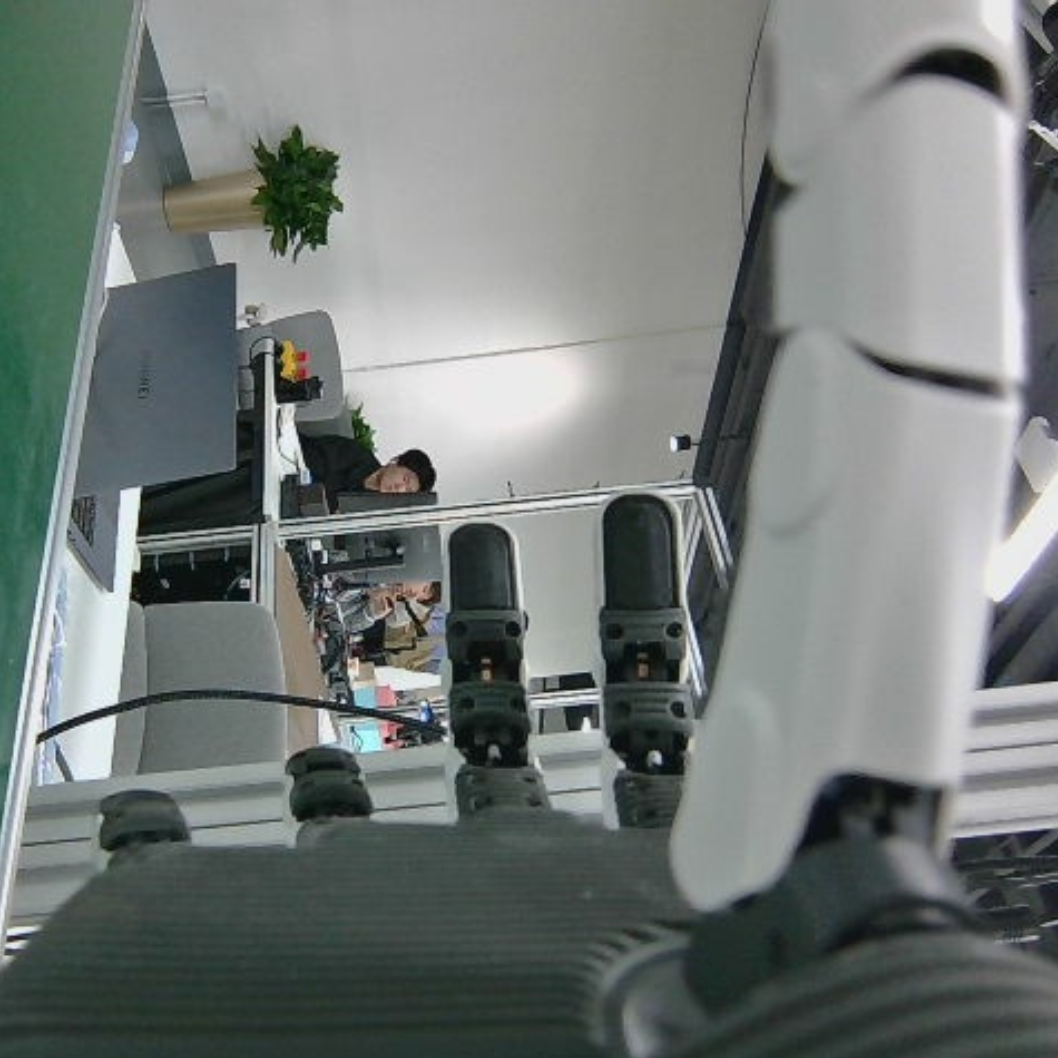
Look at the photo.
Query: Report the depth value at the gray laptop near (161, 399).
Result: It's 120.0 cm away.
